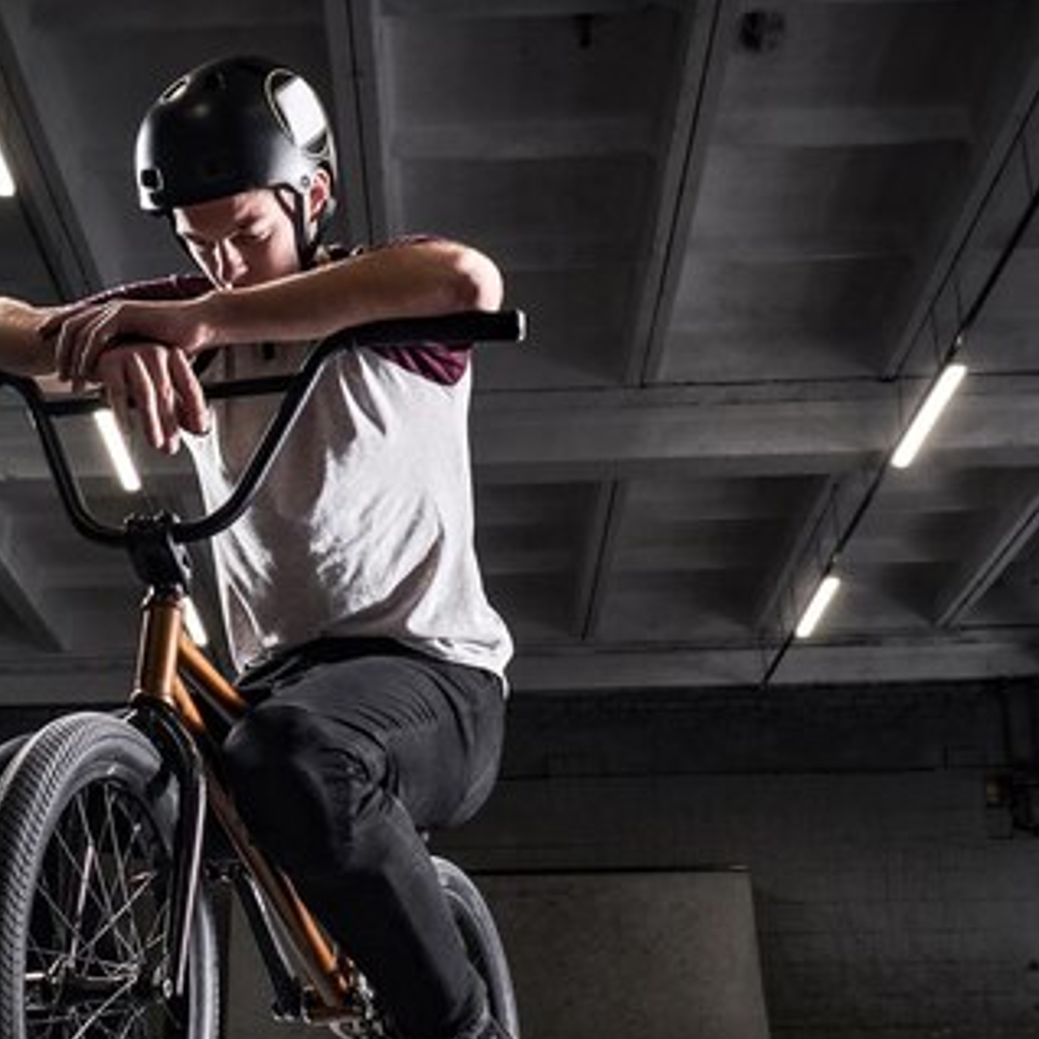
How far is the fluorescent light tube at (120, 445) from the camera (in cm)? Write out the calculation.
Opposite edges: (101, 407), (135, 493)
True size ≈ 38.0 cm
Size in pixels = sqrt((135 - 101)^2 + (493 - 407)^2) = 92 px
Focal length ≈ 1740 px
Depth = focal length * true size / size in pixels = 1740 * 38.0 / 92 = 718.7 cm
